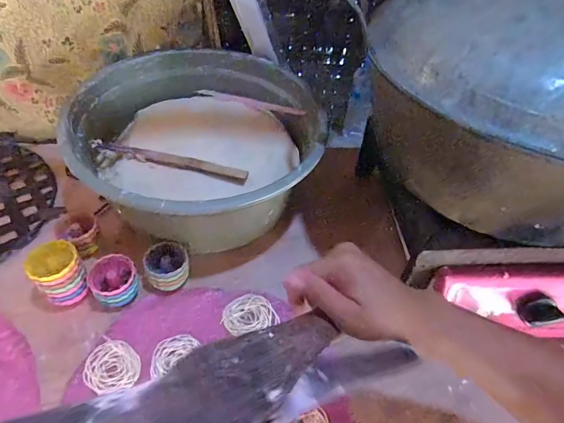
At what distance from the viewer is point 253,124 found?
2.104 feet

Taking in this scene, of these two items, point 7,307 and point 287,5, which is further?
point 287,5

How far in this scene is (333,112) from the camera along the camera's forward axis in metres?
0.965

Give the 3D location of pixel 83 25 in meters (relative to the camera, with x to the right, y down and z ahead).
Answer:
(-0.359, -0.337, 0.659)

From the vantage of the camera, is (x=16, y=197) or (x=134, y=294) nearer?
(x=134, y=294)

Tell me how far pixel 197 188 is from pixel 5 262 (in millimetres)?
314

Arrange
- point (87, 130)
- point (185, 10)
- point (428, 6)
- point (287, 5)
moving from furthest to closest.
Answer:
1. point (287, 5)
2. point (185, 10)
3. point (87, 130)
4. point (428, 6)

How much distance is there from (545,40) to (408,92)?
123 millimetres

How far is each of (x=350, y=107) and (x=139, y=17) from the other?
20.40 inches

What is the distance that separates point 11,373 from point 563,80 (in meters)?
0.681

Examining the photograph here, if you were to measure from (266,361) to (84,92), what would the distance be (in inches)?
22.27

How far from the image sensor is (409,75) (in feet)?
1.320

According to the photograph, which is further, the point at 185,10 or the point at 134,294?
the point at 185,10

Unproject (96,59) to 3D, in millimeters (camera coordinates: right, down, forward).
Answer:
(-363, -299, 715)

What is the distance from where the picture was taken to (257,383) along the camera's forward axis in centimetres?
22.5

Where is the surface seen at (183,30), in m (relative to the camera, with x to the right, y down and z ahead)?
(-0.189, -0.345, 0.700)

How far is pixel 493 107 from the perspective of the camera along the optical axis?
1.147ft

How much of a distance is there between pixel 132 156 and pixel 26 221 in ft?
0.708

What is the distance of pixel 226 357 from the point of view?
23.6 cm

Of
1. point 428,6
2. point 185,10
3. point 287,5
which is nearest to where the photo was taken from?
point 428,6

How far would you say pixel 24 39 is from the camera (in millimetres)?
662

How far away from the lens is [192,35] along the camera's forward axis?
28.06 inches

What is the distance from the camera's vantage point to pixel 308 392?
0.834ft
